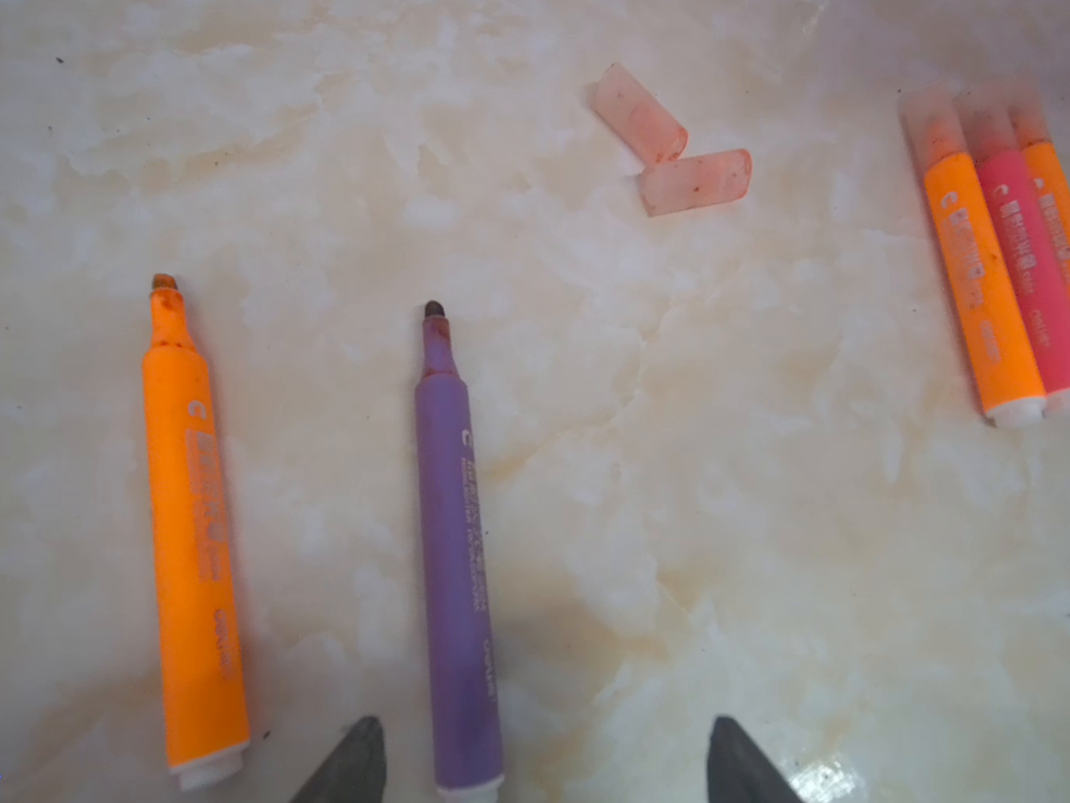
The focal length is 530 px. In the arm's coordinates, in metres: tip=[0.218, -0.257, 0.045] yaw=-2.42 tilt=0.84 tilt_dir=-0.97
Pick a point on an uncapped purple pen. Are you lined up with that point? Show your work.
Uncapped purple pen: at (457, 547)
Where the gripper would land if lowered straight down: (516, 725)
Offset right in the image: about -0.016 m
Offset up in the image: about 0.038 m
Image right, in the arm's axes = (cos(yaw), sin(yaw)) = (cos(-2.42), sin(-2.42)) = (-0.751, -0.661)
Image up, in the arm's axes = (-sin(yaw), cos(yaw)) = (0.661, -0.751)
Move = offset right * image right + offset up * image up = -0.016 * (-0.751, -0.661) + 0.038 * (0.661, -0.751) = (0.037, -0.018) m
New position = tip + move = (0.218, -0.257) + (0.037, -0.018) = (0.255, -0.275) m
Length of the move = sqrt(0.037^2 + (-0.018)^2) = 0.041 m
Lined up (within 0.02 m)? 0.041 >= 0.02, so no
